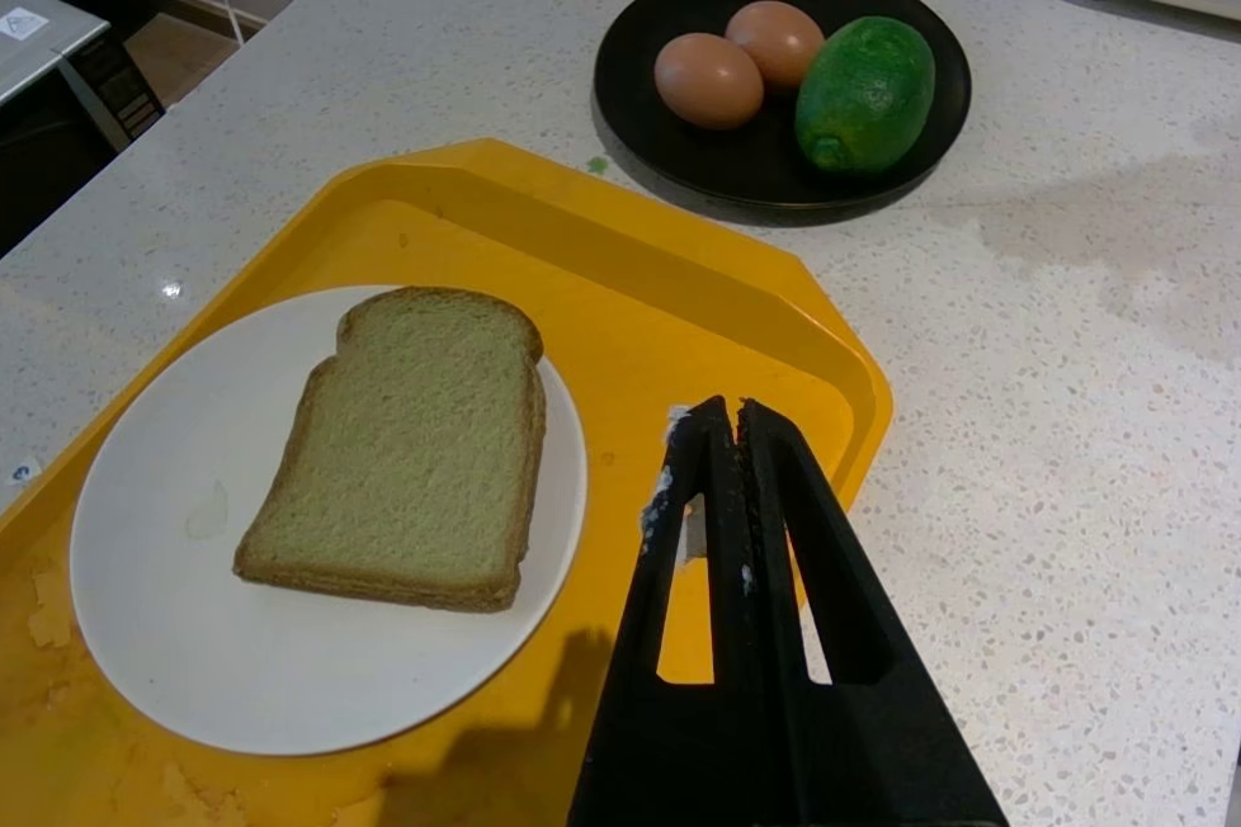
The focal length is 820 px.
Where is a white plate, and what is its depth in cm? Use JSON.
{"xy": [269, 670], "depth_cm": 30.6}
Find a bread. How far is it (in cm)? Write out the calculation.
Position in the image: (393, 518)
Opposite edges: (293, 426), (539, 464)
Size in pixels = √((539 − 293)² + (464 − 426)²) = 249 px
Physical size ≈ 10.4 cm
Distance from the camera = focal length × physical size / size in pixels = 820 × 10.4 / 249 = 34.2 cm
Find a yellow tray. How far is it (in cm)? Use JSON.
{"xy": [27, 800], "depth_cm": 29.6}
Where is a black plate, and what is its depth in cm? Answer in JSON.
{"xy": [742, 166], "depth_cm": 42.8}
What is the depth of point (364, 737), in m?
0.289
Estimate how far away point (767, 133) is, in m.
0.439
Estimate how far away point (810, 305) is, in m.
0.366
